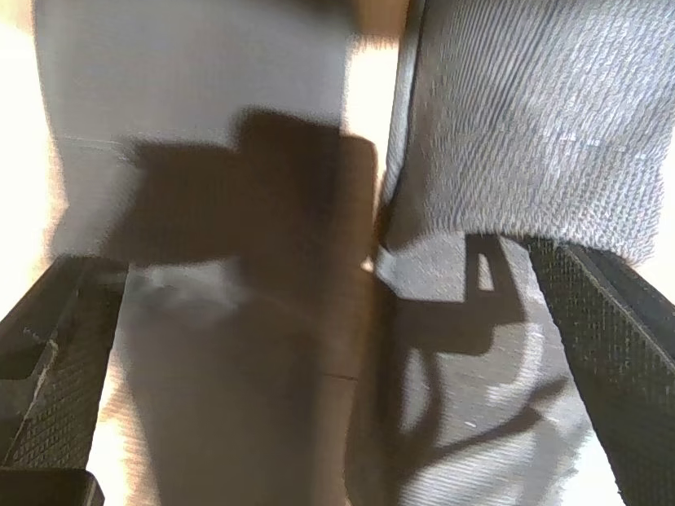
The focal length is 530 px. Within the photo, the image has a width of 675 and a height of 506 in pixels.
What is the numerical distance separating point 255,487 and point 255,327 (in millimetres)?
68

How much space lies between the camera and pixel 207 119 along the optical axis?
0.531ft

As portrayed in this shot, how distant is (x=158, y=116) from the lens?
0.161 meters

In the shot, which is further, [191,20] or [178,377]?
[178,377]

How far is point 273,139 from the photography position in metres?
0.166

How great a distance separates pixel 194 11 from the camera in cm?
15.2

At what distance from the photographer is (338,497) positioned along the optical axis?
0.202 metres

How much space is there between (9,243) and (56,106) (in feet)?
0.223

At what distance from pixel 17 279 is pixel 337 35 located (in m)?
0.155

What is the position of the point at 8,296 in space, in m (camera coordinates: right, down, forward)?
(-0.133, 0.018, 0.202)

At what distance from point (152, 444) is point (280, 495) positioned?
0.053m

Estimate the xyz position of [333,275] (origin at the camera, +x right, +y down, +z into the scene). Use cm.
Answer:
(-0.2, 0.8, 18.1)

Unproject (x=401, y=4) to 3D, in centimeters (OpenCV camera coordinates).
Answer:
(1.9, -7.6, 15.9)

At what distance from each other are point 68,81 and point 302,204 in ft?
0.275

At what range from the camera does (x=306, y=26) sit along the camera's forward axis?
0.158m

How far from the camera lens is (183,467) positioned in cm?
20.1

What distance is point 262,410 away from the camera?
19.5 centimetres

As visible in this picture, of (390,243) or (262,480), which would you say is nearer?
(390,243)

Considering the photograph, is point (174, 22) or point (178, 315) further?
point (178, 315)

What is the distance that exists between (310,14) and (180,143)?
0.057 meters

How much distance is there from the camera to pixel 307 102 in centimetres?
16.3
